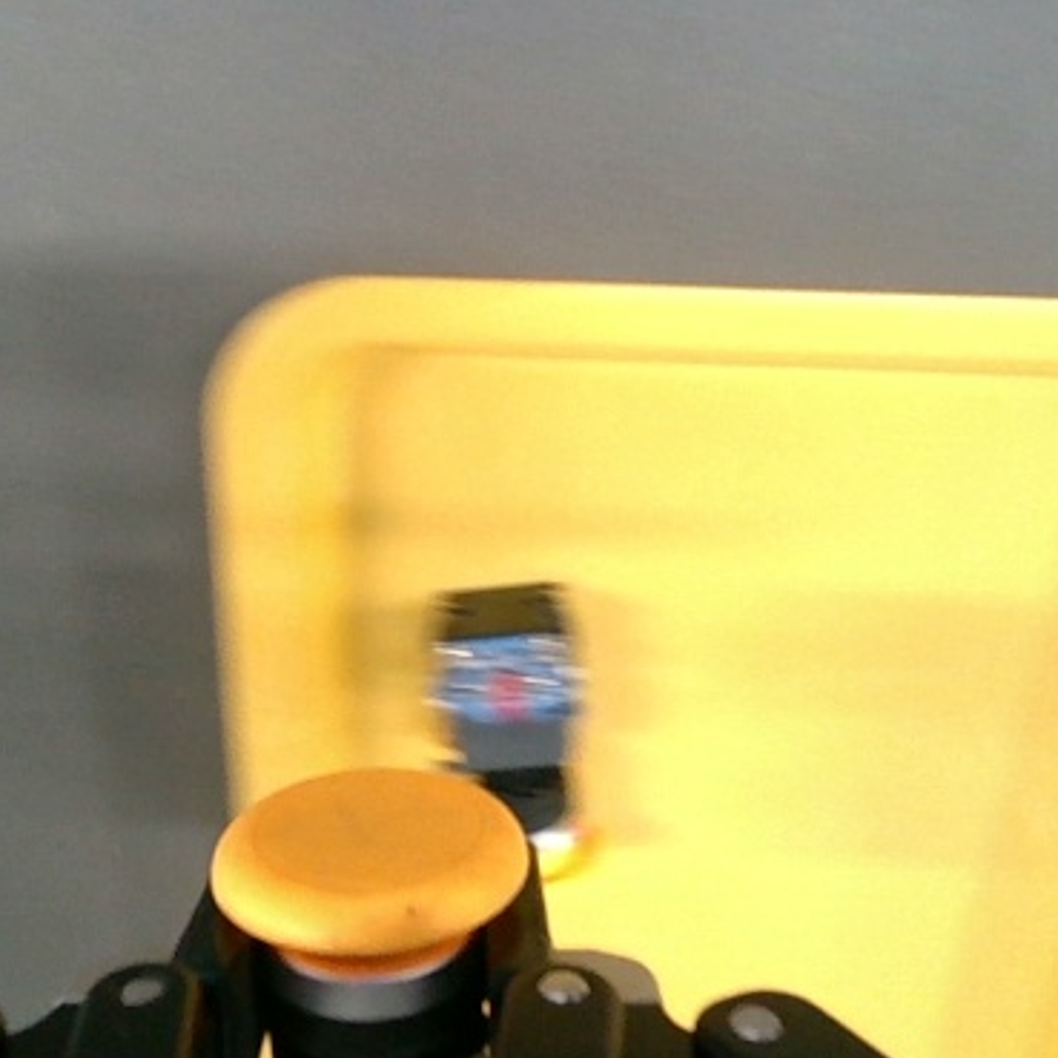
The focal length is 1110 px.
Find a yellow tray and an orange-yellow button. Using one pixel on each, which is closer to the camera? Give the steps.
Yellow tray: pixel (953, 589), depth ≈ 29.0 cm
Orange-yellow button: pixel (359, 870), depth ≈ 13.1 cm
Comparison: 13.1 < 29.0
Closer to the camera: orange-yellow button
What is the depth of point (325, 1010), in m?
0.126
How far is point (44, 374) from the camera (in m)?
0.289
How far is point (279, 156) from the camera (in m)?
0.263
